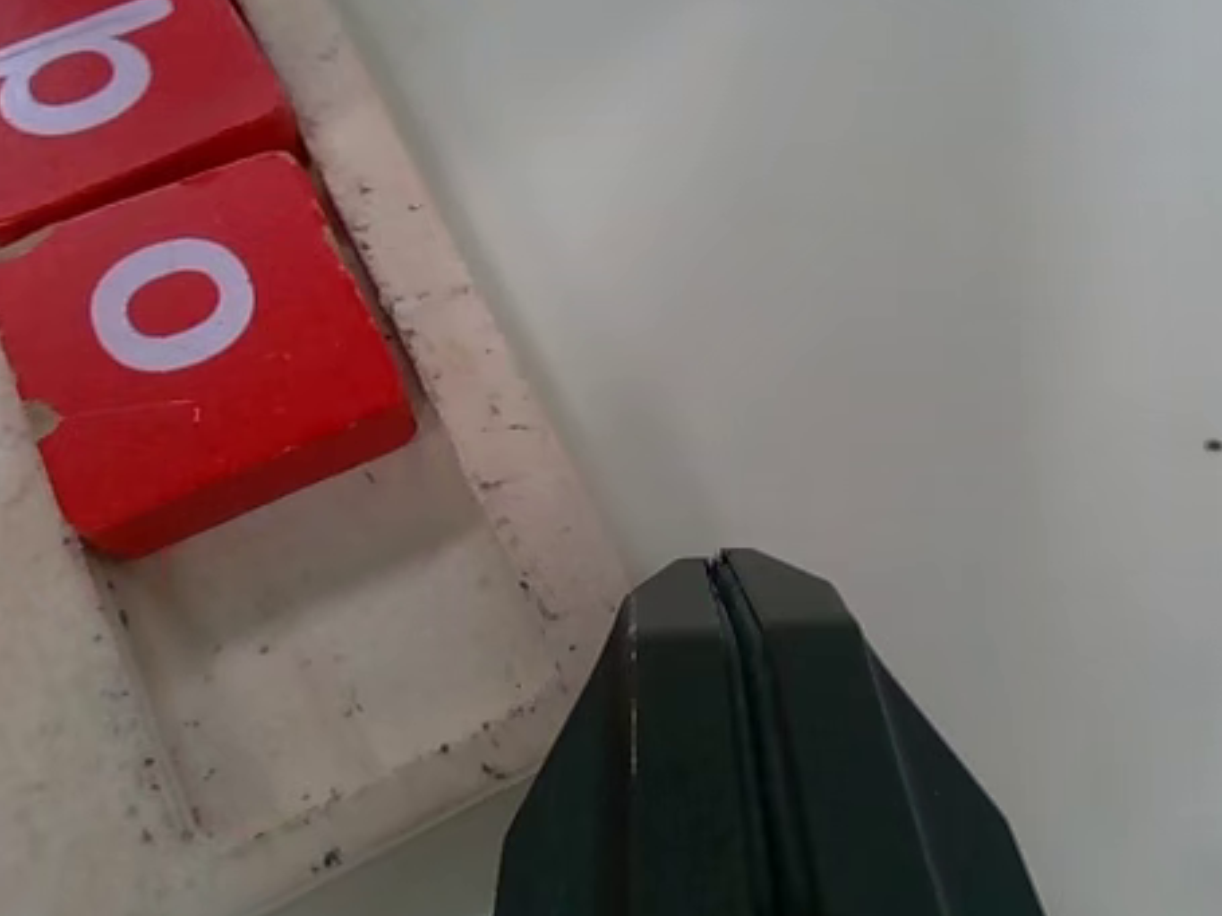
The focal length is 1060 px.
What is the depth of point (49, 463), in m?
0.099
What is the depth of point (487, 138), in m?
0.133
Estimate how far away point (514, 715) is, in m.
0.100
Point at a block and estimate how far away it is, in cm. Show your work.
Location: (197, 350)
Opposite edges: (29, 419), (354, 284)
Span in pixels = √((354 - 29)² + (419 - 284)²) = 352 px
True span ≈ 3.3 cm
Distance = focal length × true span / span in pixels = 1060 × 3.3 / 352 = 9.9 cm
